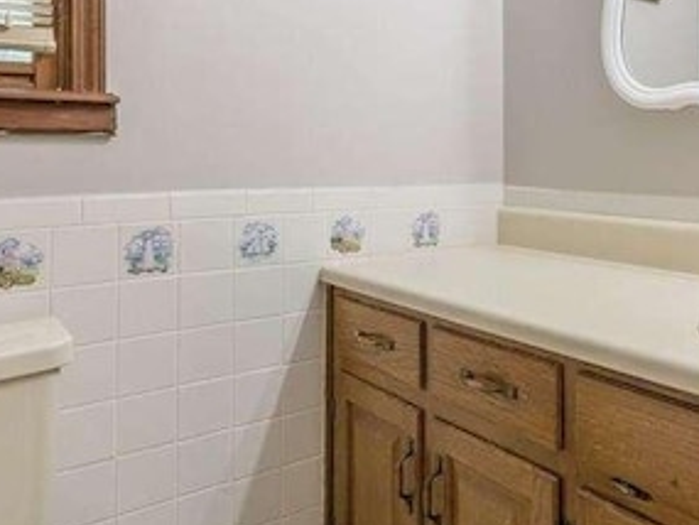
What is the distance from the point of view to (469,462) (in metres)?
1.28

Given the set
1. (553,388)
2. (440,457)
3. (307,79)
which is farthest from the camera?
(307,79)

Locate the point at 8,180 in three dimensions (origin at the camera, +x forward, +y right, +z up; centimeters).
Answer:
(138, -57, 15)

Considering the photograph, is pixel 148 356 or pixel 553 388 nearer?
pixel 553 388

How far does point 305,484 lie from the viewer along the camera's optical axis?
1.75 m

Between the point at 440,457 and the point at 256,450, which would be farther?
the point at 256,450

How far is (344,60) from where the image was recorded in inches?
65.2

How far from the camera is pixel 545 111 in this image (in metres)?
1.78

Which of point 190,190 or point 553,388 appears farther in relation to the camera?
point 190,190

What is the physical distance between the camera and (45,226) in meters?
1.41

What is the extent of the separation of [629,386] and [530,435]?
22cm

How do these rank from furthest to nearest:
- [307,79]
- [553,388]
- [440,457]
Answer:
[307,79], [440,457], [553,388]

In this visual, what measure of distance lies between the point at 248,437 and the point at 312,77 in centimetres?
77

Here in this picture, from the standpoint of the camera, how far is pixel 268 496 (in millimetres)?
1703

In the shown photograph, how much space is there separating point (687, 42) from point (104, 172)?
46.2 inches

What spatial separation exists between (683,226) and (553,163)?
43cm

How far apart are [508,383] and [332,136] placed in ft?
2.44

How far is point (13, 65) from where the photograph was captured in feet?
4.58

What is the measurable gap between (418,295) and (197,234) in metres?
0.48

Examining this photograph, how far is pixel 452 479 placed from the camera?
1329mm

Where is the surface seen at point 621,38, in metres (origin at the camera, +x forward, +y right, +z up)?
(1.54, 0.61, 0.50)

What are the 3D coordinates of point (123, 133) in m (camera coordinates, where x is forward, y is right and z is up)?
(1.45, -0.41, 0.25)

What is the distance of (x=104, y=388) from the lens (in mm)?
1505
